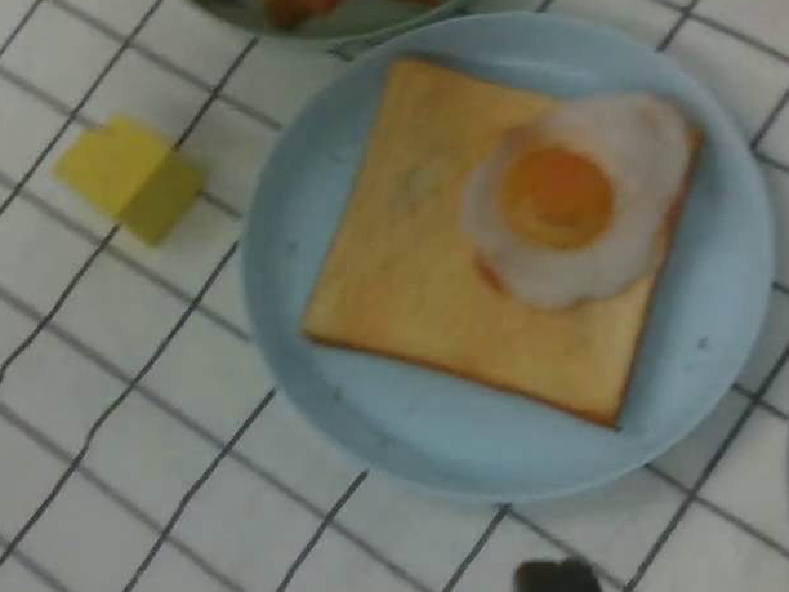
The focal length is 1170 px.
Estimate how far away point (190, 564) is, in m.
0.427
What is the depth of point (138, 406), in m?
0.451
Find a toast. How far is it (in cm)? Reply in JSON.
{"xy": [409, 302], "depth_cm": 41.7}
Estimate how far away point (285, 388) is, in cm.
42.1
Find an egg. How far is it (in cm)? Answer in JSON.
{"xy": [575, 182], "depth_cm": 40.6}
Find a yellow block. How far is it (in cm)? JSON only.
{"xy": [123, 167], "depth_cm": 44.4}
